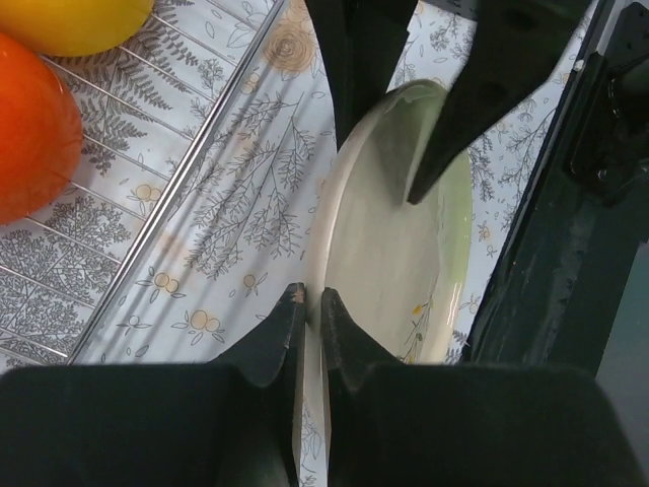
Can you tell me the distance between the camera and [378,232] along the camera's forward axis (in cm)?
18.8

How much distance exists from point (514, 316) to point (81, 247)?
1.101ft

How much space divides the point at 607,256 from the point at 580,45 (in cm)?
20.3

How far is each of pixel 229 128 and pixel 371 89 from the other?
148mm

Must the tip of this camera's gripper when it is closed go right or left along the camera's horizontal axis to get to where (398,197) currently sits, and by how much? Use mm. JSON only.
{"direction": "right", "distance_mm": 41}

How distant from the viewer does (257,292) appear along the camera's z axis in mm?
283

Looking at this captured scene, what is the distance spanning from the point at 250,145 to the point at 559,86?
0.962 ft

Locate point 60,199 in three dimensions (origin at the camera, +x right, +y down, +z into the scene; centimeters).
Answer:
(-16.6, -3.1, 25.5)

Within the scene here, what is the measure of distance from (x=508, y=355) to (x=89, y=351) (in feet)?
1.042

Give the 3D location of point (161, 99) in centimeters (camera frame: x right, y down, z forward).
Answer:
(-10.8, -10.3, 27.6)

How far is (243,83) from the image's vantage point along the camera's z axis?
0.291 m

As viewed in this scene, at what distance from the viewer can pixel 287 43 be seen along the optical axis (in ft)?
0.990

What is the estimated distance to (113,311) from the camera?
258mm

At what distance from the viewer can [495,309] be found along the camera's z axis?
0.331 meters

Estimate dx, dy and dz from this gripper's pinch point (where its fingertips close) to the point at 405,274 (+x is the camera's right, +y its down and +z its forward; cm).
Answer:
(5.0, -0.3, 6.8)

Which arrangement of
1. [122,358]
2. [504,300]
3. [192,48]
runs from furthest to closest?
[504,300] > [192,48] > [122,358]

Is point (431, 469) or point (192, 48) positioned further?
point (192, 48)

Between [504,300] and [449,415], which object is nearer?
[449,415]

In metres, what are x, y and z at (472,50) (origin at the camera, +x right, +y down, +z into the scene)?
(0.042, -0.054, 0.108)

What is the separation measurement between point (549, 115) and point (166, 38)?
33.0cm

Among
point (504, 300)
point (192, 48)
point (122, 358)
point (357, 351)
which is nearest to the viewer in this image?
point (357, 351)

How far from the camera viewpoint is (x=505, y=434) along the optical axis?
0.030m

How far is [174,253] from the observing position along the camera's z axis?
271mm

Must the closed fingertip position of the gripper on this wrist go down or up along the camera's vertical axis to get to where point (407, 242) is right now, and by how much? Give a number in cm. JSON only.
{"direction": "up", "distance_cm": 2.0}

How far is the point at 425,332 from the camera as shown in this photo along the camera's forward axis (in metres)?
0.252

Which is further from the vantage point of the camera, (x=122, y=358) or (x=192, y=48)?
(x=192, y=48)

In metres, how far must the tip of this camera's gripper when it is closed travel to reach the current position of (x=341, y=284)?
0.025
